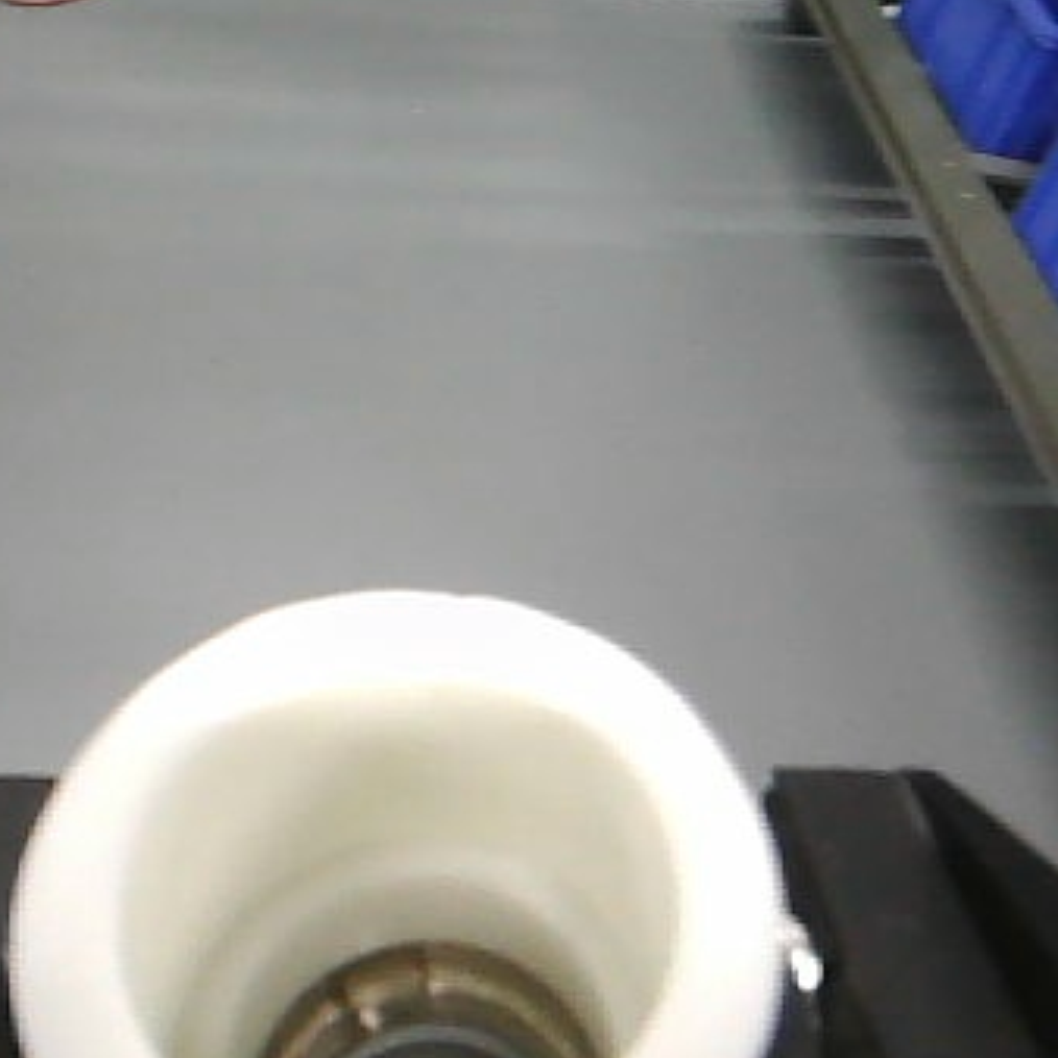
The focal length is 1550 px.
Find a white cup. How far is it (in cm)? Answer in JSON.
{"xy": [402, 924], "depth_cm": 12.0}
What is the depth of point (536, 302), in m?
1.975
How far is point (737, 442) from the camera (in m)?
1.830
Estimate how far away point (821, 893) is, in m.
0.105
